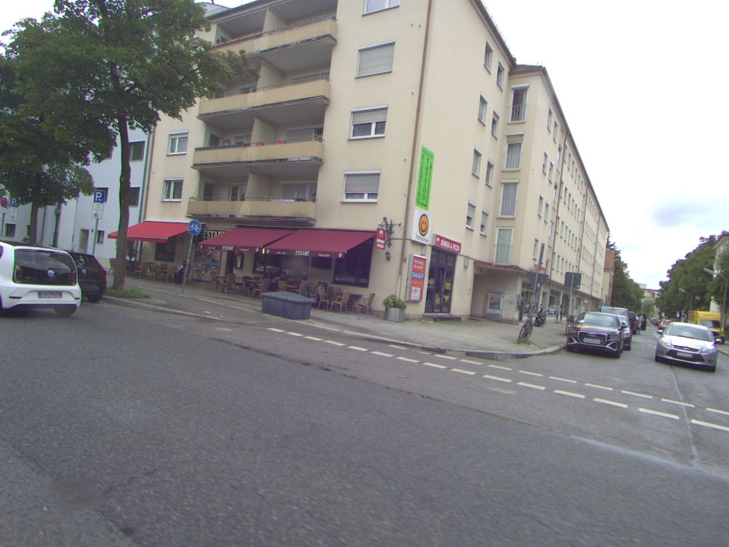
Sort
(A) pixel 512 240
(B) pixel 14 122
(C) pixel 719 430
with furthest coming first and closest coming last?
(A) pixel 512 240, (B) pixel 14 122, (C) pixel 719 430

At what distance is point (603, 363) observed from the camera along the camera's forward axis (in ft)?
43.3

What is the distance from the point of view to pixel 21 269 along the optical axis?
9.11 metres

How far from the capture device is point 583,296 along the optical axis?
51627mm

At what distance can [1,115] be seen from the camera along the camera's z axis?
1982cm

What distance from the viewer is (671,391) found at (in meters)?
9.45

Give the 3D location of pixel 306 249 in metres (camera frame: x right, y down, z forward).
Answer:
(-2.31, -0.92, 18.35)

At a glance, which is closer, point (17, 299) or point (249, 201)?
point (17, 299)

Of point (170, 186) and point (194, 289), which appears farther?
point (170, 186)

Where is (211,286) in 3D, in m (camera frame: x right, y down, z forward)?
(-8.18, 0.65, 24.76)

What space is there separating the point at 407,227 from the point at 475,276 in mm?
9827

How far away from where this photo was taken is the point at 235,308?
15742mm

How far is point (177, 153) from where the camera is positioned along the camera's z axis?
92.4 feet

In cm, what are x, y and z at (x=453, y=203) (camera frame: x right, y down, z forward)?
(426, -321, 2140)

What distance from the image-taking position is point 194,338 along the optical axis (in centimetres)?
982

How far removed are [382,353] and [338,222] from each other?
1078cm

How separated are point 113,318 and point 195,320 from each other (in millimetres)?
2064

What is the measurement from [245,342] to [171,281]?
1826 centimetres

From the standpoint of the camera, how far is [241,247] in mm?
20612

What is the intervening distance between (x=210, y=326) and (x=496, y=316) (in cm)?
1806

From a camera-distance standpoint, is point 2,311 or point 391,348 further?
point 391,348

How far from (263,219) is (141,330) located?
1325 centimetres

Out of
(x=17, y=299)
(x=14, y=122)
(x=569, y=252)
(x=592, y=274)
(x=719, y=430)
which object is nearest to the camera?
(x=719, y=430)
